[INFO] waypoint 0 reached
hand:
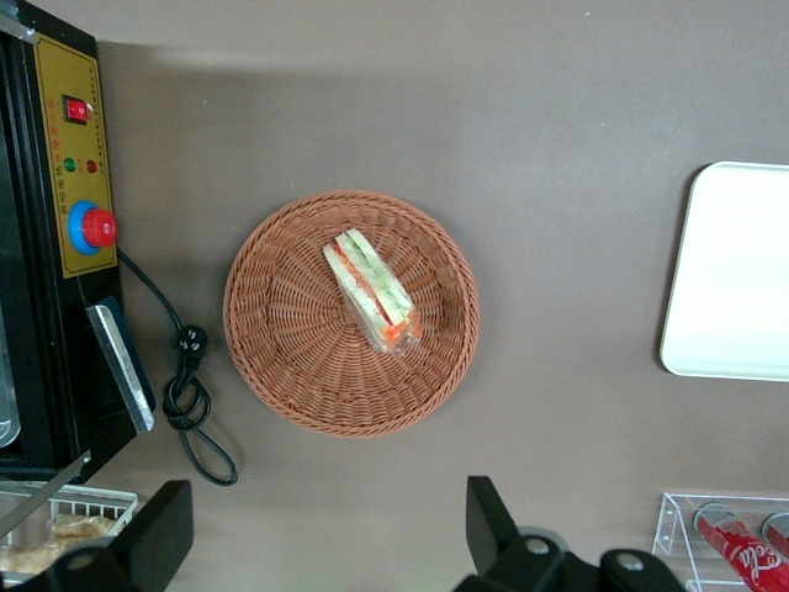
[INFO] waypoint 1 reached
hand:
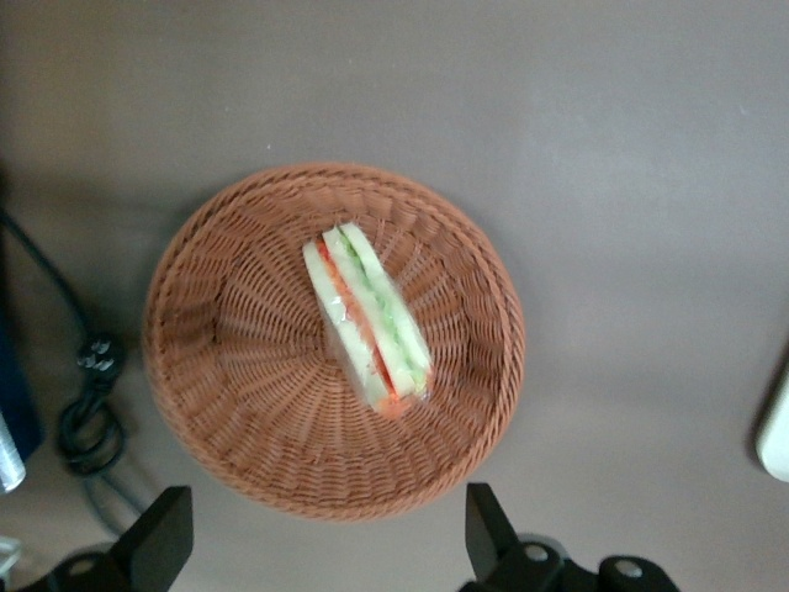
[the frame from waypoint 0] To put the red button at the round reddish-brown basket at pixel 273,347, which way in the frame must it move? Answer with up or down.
Down.

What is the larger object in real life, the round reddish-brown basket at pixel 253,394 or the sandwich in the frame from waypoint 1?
The round reddish-brown basket.

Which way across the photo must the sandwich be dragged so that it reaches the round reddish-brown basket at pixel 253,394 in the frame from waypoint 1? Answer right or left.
Left.

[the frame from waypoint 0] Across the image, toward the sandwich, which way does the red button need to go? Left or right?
Right.

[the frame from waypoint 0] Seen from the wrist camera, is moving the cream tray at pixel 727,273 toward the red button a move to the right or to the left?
Left.

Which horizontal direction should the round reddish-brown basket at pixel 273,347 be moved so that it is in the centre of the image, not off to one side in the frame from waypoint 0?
Right.

